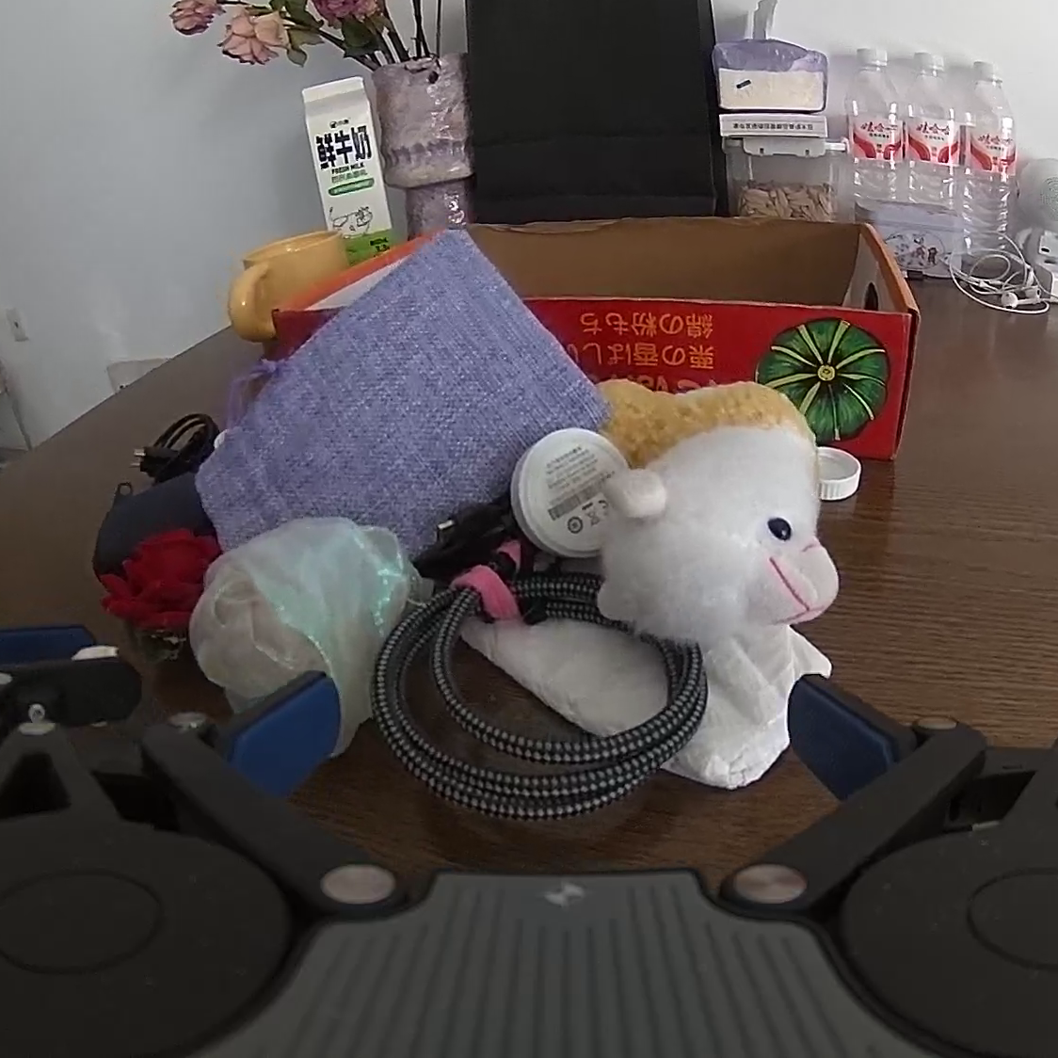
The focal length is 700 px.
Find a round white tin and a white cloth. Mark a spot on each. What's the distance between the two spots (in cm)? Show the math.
Round white tin: pixel (567, 494), depth: about 21.4 cm
White cloth: pixel (742, 729), depth: about 17.3 cm
Offset in the image plane: about 7.7 cm
Depth offset = 21.4 - 17.3 = 4.1 cm
Total distance = sqrt(offset in the image plane^2 + depth offset^2) = sqrt(7.7^2 + 4.1^2) = 8.7 cm
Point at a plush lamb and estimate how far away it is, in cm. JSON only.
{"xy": [717, 532], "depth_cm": 16.7}
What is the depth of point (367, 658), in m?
0.176
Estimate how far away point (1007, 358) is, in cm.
39.7
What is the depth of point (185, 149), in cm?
88.9
